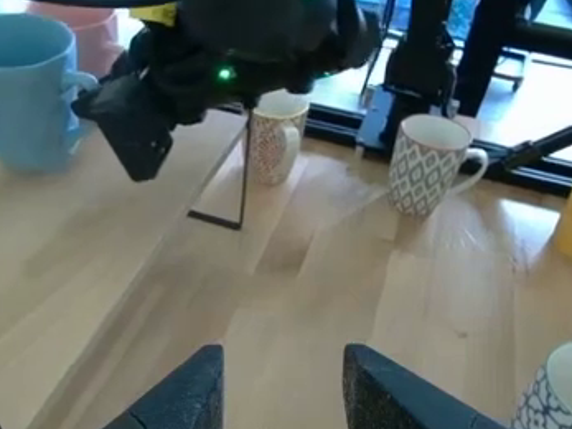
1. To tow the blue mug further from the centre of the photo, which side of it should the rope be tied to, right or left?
Left.
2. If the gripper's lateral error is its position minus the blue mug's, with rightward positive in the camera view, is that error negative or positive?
Positive.
